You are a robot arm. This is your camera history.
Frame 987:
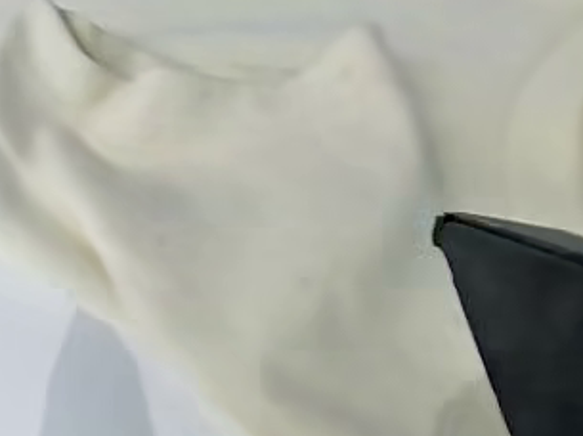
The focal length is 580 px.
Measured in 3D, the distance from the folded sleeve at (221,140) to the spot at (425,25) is 7.7 centimeters.
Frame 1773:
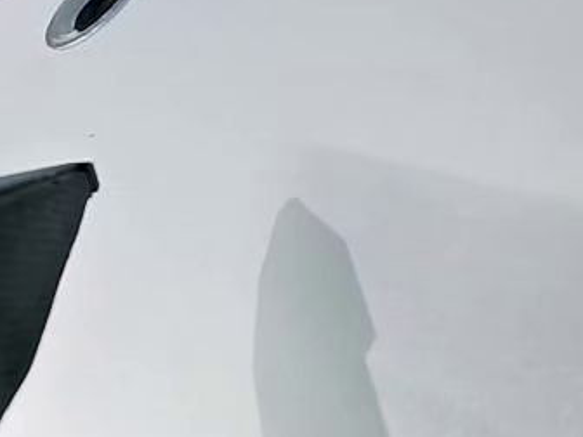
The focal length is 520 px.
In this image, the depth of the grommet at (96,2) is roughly 32.3 centimeters.
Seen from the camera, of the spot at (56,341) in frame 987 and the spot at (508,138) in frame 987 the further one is the spot at (508,138) in frame 987.
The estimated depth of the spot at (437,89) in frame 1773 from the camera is 14.4 centimeters.
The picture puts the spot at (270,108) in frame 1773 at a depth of 18.5 centimeters.
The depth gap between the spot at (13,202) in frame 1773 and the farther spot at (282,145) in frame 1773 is 8.8 centimeters.
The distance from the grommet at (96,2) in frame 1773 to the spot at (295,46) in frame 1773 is 18.3 centimeters.
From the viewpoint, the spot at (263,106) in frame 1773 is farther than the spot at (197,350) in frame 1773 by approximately 3.5 centimeters.
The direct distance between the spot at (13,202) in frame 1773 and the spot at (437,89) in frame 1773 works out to 10.6 centimeters.
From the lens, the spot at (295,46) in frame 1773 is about 19.3 centimeters away.
